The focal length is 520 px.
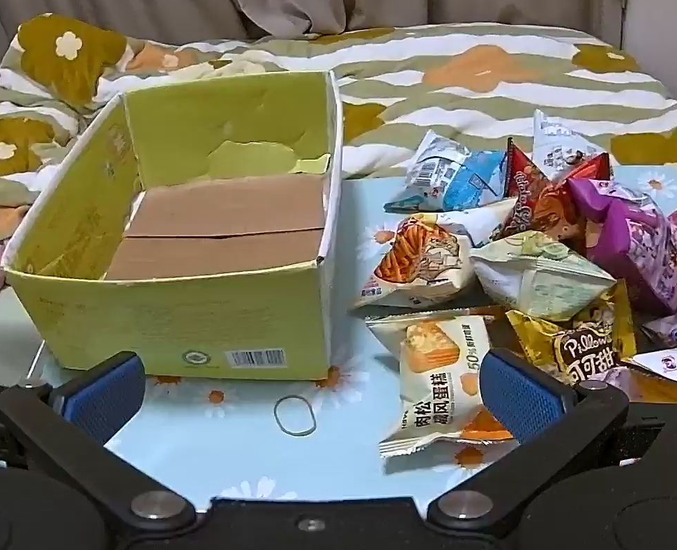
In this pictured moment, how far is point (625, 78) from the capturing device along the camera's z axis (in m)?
1.06

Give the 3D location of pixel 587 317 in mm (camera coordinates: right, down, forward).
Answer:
(190, 35, 363)

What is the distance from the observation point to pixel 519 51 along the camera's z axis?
1173 millimetres

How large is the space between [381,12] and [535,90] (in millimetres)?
623

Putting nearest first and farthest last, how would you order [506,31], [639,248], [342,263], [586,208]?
[639,248], [586,208], [342,263], [506,31]

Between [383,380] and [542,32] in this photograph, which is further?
[542,32]

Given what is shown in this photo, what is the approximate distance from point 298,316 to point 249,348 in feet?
0.16

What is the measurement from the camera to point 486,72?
1.11 meters

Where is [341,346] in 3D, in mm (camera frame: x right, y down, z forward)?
(2, 59, 424)

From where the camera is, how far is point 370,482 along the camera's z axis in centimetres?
34.0

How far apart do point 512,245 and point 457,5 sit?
1.39 m

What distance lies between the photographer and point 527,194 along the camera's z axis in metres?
0.43

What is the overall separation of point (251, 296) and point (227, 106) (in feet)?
1.00

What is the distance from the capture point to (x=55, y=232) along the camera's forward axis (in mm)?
401

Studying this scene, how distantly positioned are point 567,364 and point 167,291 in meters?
0.28

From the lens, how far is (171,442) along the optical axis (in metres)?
0.37

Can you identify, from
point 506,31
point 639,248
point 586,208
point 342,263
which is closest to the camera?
point 639,248

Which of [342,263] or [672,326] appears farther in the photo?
[342,263]

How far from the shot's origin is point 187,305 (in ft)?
1.09

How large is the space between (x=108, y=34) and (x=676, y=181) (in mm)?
1322

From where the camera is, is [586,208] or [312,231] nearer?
[586,208]

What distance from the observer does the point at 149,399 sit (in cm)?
40.0

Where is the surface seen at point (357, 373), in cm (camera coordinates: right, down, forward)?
(1.5, 7.8, 40.5)
